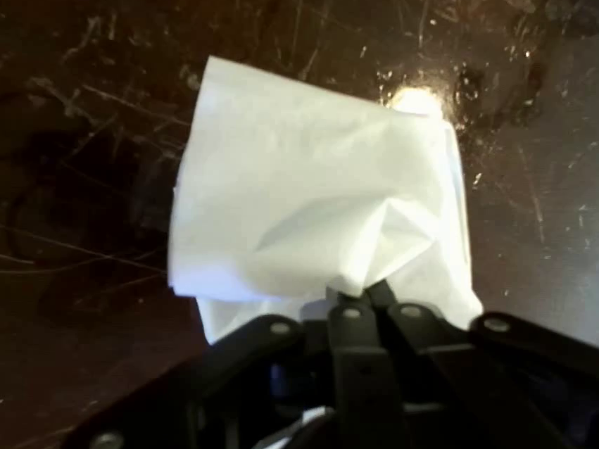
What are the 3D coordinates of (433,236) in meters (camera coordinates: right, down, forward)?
(0.038, 0.004, 0.150)

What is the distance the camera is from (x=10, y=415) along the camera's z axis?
0.195 m

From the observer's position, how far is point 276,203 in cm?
14.7

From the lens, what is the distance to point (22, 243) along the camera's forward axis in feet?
0.618

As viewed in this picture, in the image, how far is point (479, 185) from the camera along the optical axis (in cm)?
26.4

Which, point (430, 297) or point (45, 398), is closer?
point (430, 297)

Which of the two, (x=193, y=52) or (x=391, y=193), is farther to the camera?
(x=193, y=52)

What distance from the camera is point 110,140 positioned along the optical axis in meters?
0.196

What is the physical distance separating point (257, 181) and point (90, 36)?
0.322ft

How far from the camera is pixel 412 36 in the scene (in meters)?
0.242

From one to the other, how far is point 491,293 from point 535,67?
0.116 m

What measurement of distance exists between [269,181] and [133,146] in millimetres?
80

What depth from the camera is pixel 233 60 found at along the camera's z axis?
0.212 meters

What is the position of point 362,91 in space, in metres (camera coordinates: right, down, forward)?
(0.028, -0.060, 0.235)

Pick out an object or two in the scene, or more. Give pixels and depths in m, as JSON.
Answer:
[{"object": "napkin", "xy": [293, 156], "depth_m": 0.148}]

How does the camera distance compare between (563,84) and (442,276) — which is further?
(563,84)

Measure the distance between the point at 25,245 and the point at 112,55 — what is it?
80 mm

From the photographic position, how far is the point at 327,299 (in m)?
0.148
